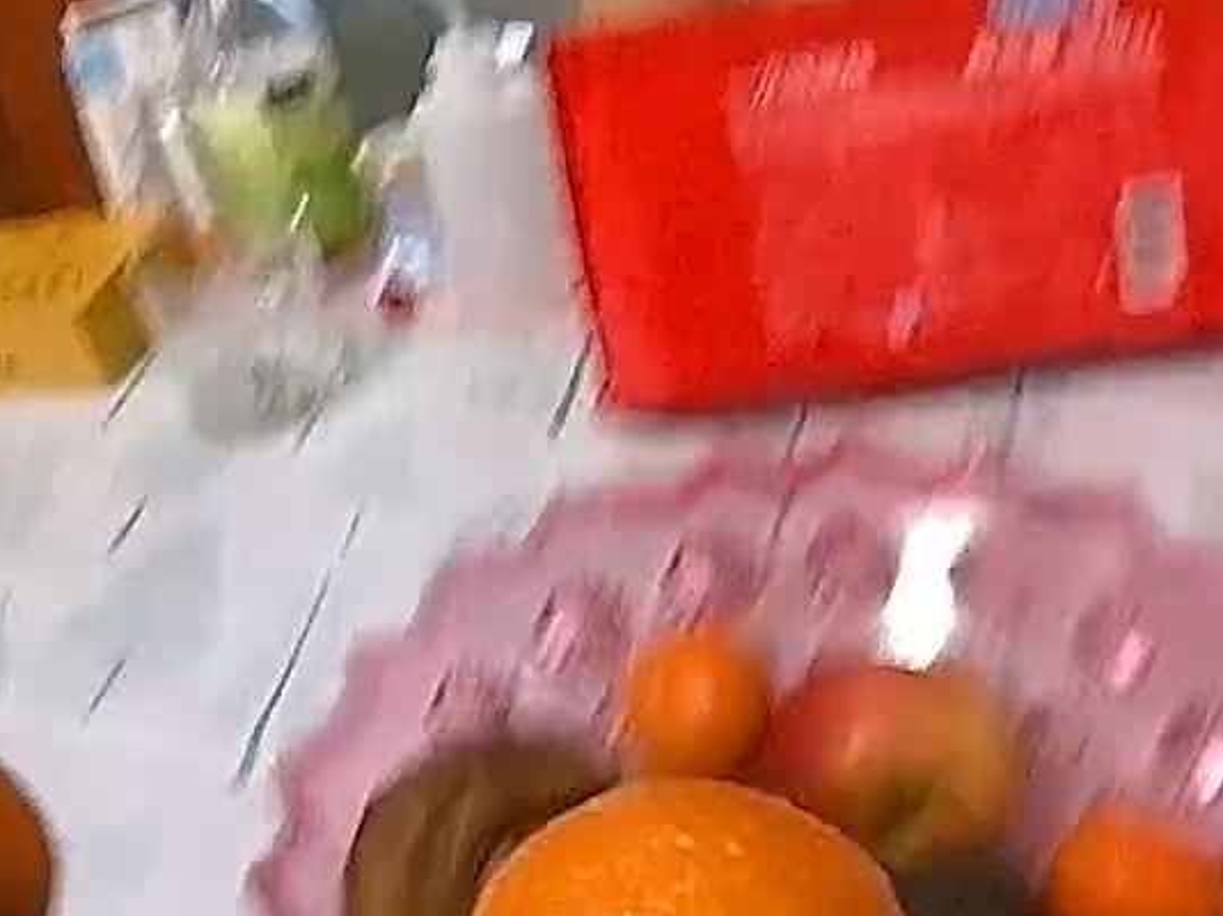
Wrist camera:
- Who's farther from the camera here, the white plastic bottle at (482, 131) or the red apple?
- the white plastic bottle
